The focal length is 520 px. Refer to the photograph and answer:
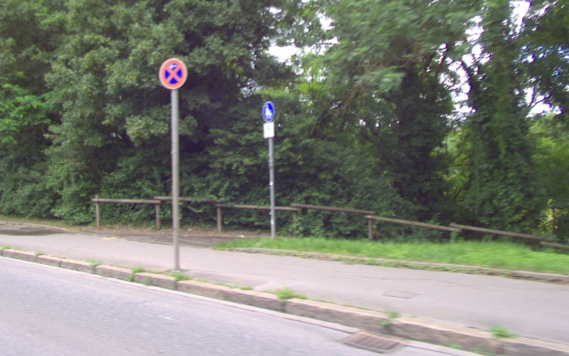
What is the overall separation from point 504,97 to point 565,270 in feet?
19.7

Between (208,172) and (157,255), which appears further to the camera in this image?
(208,172)

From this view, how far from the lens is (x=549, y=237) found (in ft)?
43.5

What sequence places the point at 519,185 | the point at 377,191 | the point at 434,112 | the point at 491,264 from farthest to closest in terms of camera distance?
1. the point at 434,112
2. the point at 377,191
3. the point at 519,185
4. the point at 491,264

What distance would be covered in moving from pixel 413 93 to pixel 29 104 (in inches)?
526

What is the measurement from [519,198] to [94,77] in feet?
36.5

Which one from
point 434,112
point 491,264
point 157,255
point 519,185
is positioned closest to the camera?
point 491,264

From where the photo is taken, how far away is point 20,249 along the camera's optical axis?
36.2 ft

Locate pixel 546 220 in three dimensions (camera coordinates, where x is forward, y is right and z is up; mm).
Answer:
(14483, 6953, -1094)

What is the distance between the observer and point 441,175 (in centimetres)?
2045

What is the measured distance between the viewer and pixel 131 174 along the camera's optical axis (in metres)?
13.8

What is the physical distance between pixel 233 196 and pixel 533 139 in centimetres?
778

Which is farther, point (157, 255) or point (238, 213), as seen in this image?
point (238, 213)

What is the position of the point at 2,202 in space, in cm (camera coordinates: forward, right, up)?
(1732, -965, -83)

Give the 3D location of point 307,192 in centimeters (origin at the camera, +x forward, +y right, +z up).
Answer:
(1467, 61, -38)

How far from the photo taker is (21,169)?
18087 millimetres

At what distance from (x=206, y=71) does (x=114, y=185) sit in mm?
4209

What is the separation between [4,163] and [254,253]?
13.4 meters

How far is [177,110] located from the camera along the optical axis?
1401 centimetres

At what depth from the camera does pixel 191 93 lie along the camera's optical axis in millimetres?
15043

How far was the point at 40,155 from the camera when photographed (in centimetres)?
1581

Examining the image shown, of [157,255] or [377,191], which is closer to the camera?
[157,255]

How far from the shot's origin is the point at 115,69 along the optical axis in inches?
488
